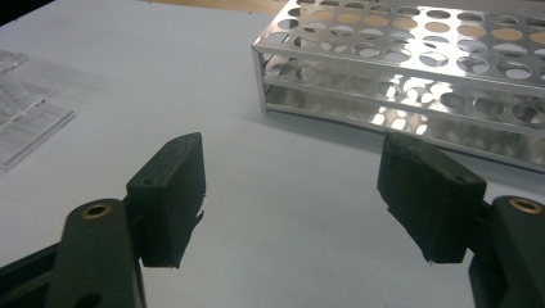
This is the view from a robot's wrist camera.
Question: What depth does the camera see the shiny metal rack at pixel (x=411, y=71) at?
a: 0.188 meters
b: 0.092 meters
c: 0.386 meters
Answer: a: 0.188 meters

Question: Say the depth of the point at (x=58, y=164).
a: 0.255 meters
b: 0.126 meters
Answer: a: 0.255 meters

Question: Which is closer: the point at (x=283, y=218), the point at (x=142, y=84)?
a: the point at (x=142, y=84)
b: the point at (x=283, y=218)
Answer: b: the point at (x=283, y=218)

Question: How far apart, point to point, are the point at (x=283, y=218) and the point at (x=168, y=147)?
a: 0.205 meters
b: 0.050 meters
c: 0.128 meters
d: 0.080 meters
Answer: c: 0.128 meters

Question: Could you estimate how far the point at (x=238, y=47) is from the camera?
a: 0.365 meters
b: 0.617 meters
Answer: a: 0.365 meters

